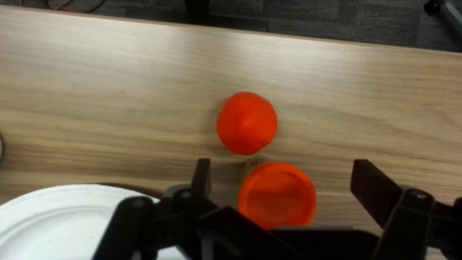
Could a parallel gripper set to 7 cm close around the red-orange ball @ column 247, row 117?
Yes
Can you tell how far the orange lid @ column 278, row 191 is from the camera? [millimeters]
I'd say 170 mm.
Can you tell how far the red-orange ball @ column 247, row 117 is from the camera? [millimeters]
166 mm.
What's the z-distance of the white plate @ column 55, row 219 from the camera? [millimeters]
Its depth is about 201 mm.
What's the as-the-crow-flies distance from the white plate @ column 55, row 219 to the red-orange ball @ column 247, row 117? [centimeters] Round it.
Close to 17 cm.
